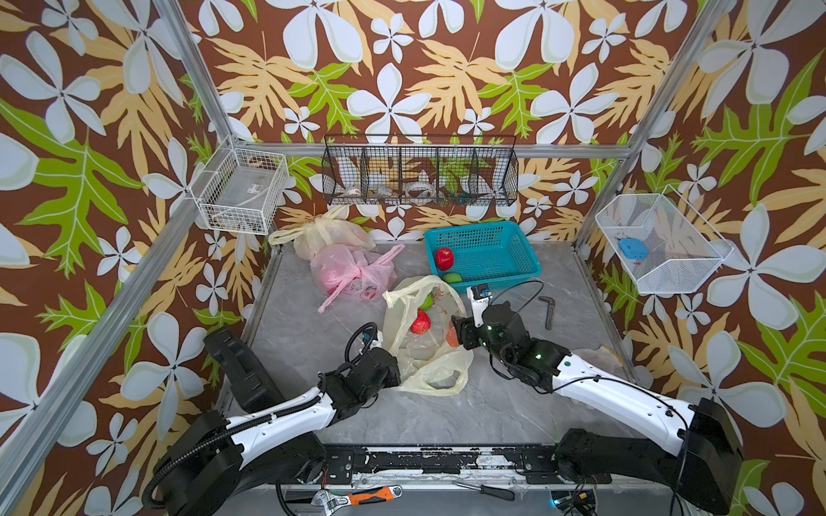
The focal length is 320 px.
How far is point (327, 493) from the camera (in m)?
0.713
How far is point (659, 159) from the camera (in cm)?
86.2
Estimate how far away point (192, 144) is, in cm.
78.9
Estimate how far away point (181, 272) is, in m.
0.745
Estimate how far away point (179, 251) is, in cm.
73.4
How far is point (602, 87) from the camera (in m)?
0.829
